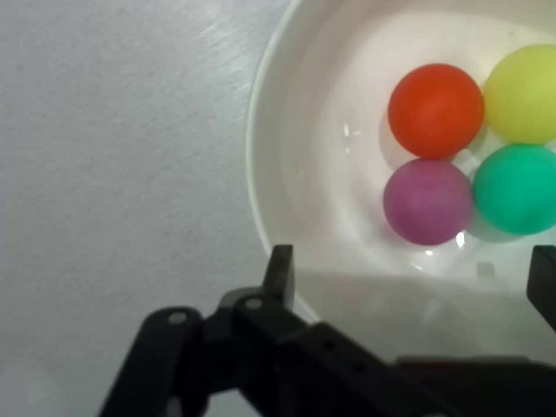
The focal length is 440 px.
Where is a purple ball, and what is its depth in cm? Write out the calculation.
Pixel: (429, 201)
Edges: (383, 198), (471, 207)
Span in pixels = √((471 − 383)² + (207 − 198)²) = 88 px
Actual span ≈ 3.7 cm
Distance from the camera = focal length × actual span / span in pixels = 440 × 3.7 / 88 = 18.5 cm
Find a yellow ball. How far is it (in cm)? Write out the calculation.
Pixel: (538, 91)
Edges: (537, 44), (537, 144)
Span in pixels = 144 − 44 = 100 px
Actual span ≈ 4.0 cm
Distance from the camera = focal length × actual span / span in pixels = 440 × 4.0 / 100 = 17.6 cm
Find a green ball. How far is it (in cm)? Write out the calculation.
Pixel: (524, 189)
Edges: (523, 145), (523, 236)
Span in pixels = 236 − 145 = 91 px
Actual span ≈ 3.8 cm
Distance from the camera = focal length × actual span / span in pixels = 440 × 3.8 / 91 = 18.4 cm
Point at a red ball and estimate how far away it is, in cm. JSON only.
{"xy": [438, 108], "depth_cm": 17.2}
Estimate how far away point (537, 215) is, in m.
0.178
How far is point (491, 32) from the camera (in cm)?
19.1
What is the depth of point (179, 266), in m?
0.264
